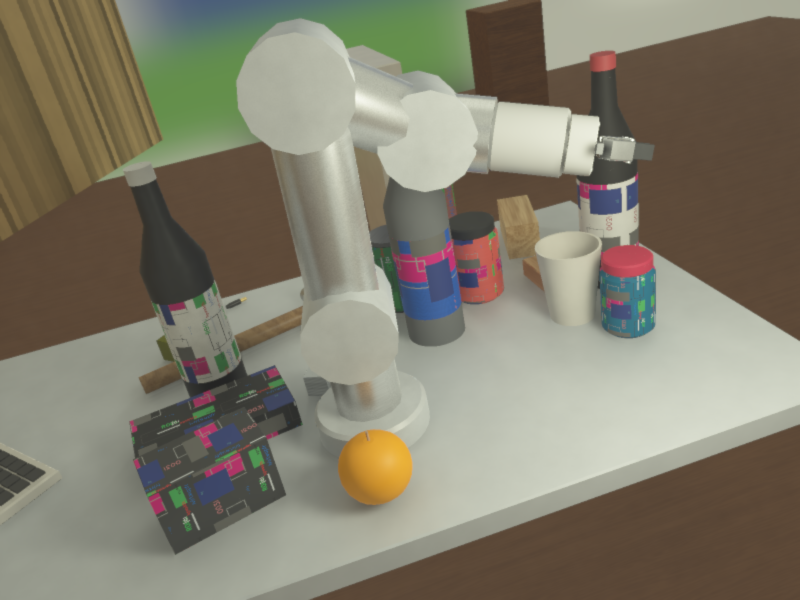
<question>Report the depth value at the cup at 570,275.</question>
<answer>82.2cm.</answer>
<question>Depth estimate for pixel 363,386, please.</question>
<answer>69.5cm.</answer>
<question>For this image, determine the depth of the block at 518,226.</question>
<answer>103.3cm.</answer>
